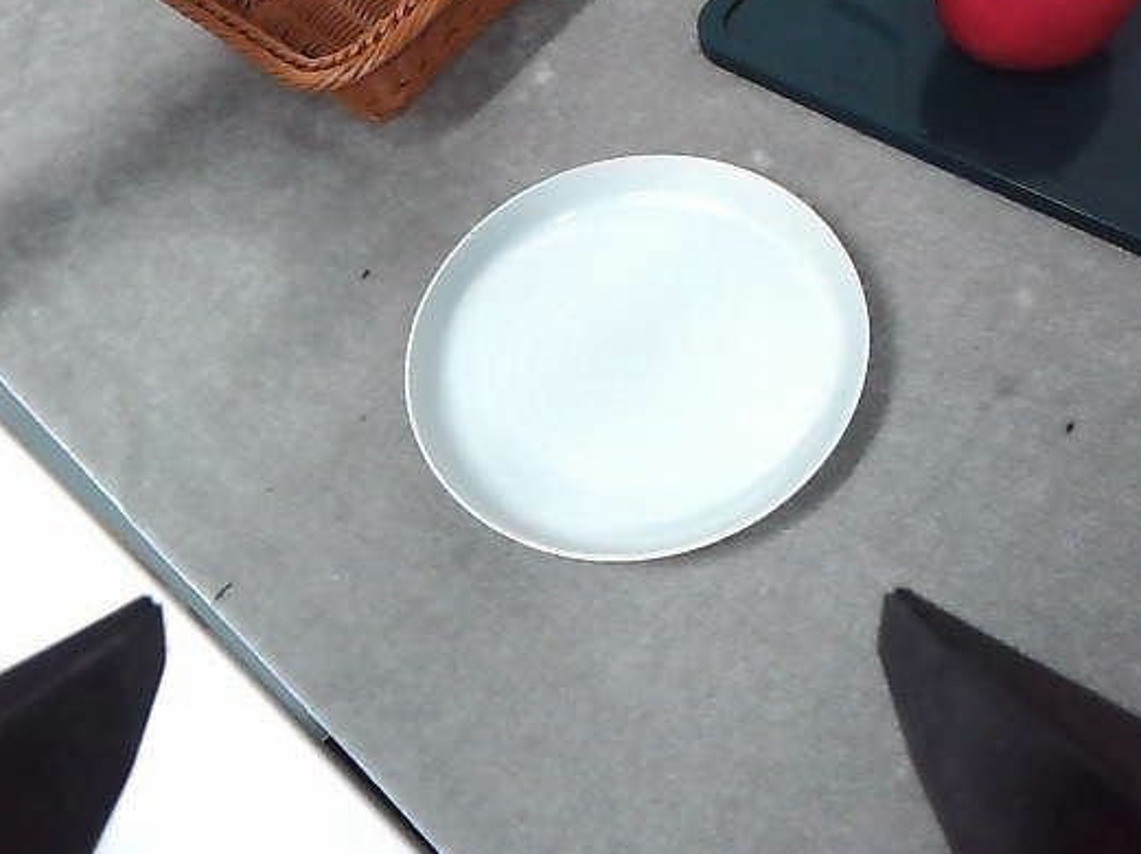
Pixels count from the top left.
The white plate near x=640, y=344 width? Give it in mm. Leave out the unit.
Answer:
183
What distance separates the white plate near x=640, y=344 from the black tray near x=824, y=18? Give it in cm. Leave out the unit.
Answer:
18.7
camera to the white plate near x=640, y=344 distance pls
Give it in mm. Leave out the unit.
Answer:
408
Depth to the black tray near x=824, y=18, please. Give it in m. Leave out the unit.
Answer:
0.462
